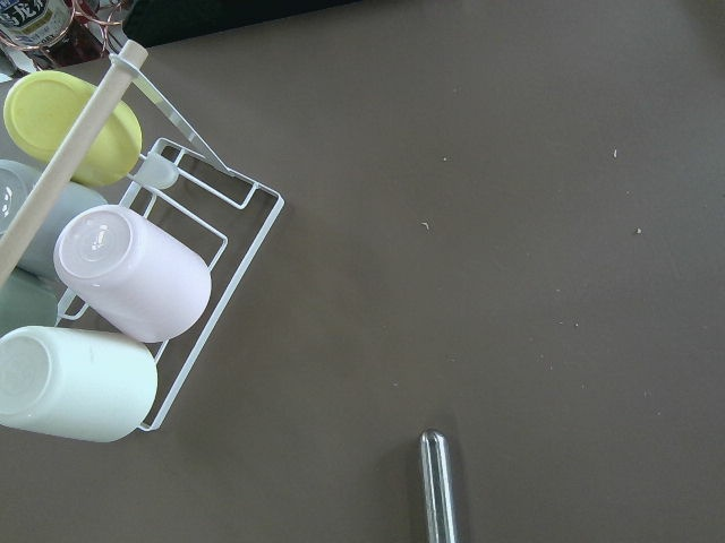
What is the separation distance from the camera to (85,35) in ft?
1.807

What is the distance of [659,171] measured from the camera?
17.77 inches

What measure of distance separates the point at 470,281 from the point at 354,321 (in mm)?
105

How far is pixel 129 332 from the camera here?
35.3 cm

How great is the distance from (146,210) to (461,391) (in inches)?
12.66

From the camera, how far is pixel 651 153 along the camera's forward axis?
1.494ft

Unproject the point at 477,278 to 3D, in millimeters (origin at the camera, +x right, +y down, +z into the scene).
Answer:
(97, 4, 447)

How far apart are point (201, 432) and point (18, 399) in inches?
6.83

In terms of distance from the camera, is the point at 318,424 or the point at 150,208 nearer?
the point at 318,424

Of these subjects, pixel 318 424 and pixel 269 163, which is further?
pixel 269 163

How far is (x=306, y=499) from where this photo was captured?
0.423 m

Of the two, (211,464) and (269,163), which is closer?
(211,464)

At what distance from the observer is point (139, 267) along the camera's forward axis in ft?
1.019

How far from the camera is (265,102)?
0.497 meters

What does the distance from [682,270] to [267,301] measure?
1.142 ft

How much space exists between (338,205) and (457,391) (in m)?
0.191

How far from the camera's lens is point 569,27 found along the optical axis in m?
0.485

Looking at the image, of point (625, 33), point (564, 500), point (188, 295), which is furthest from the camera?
point (625, 33)

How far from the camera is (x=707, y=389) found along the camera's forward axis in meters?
0.413

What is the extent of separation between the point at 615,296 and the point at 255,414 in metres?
0.314

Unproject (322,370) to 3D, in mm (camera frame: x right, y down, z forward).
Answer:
(-34, 81, 443)

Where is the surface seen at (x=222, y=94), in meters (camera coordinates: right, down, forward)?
(-0.134, -0.172, 0.503)

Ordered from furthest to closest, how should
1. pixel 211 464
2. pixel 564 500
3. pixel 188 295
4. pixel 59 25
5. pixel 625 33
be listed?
pixel 59 25
pixel 625 33
pixel 211 464
pixel 564 500
pixel 188 295
